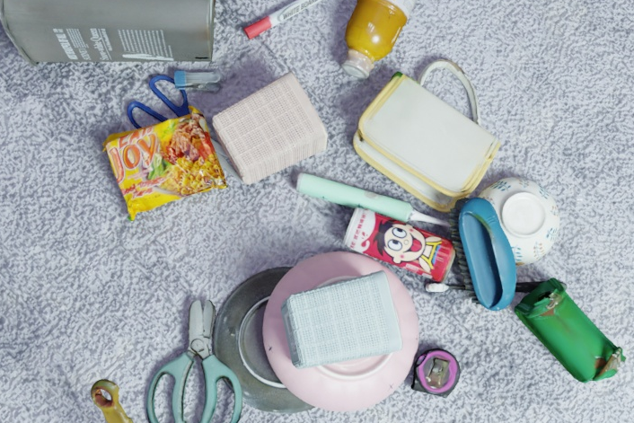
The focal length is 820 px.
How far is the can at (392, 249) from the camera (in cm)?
100.7
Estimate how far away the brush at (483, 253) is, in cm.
97.1
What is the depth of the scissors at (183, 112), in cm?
102.6
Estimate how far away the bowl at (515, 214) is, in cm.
102.2
